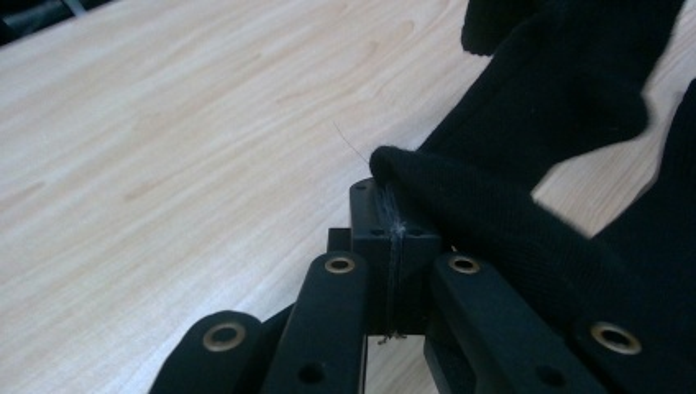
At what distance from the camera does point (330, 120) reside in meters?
0.244

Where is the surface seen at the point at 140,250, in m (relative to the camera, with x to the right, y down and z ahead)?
(-0.116, 0.030, 0.198)

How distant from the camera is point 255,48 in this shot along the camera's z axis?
29.9 centimetres

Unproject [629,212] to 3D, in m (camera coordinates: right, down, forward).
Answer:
(0.150, 0.008, 0.189)

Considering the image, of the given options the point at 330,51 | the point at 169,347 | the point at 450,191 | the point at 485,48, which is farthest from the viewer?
the point at 330,51

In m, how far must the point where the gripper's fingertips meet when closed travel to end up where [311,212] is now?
0.095

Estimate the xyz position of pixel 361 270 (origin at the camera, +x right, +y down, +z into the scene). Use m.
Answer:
(0.003, 0.014, 0.071)

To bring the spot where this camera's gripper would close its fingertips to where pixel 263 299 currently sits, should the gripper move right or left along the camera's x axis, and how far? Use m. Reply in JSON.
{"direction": "left", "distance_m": 0.052}

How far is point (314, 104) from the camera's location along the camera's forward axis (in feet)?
0.836

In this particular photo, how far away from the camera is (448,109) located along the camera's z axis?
24.3 cm

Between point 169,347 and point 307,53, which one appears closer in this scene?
point 169,347

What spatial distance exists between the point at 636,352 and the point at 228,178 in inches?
8.22

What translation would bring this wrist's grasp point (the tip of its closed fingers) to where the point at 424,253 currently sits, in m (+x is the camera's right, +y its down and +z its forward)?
(0.007, 0.005, -0.034)

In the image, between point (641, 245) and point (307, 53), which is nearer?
point (641, 245)

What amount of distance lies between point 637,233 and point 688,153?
0.070m

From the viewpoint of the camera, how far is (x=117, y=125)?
0.256 meters

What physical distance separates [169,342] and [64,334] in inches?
2.16

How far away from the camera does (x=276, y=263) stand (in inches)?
7.39

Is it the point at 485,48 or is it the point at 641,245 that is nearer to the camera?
the point at 485,48

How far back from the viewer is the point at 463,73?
0.863ft

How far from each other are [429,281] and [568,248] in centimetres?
3.6

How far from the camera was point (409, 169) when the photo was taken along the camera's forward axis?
3.92 inches

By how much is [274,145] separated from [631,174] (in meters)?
0.215

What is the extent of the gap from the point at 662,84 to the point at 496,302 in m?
0.279

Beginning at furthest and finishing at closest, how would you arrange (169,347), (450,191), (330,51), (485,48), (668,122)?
(330,51)
(668,122)
(169,347)
(485,48)
(450,191)

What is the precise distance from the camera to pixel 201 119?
0.254 metres

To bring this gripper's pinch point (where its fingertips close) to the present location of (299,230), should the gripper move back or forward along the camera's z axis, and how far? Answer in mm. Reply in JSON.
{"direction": "forward", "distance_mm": 84}
